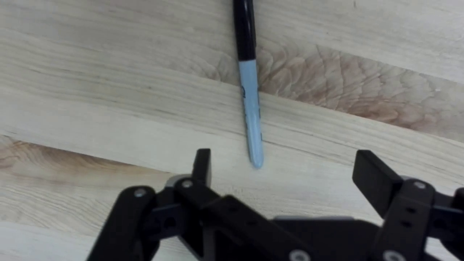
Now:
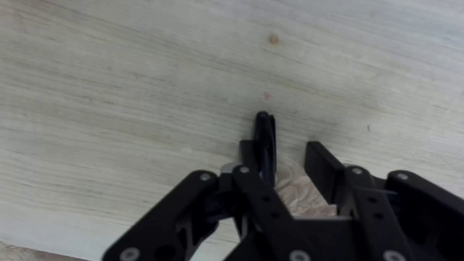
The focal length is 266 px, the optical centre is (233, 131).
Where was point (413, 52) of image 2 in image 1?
out of view
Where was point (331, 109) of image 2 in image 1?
out of view
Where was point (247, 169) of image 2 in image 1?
on the gripper
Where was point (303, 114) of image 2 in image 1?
out of view
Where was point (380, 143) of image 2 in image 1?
[365, 20]
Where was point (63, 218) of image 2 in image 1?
[71, 108]
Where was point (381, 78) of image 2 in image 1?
out of view
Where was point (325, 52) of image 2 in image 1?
out of view
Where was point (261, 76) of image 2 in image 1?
out of view
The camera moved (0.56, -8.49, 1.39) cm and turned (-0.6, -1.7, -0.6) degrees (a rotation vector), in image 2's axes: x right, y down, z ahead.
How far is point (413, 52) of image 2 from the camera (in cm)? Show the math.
Match in image 1: out of view, so can't triangulate
Depth: about 14.5 cm
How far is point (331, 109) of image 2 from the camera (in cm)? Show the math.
Match in image 1: out of view, so can't triangulate
Depth: about 15.8 cm
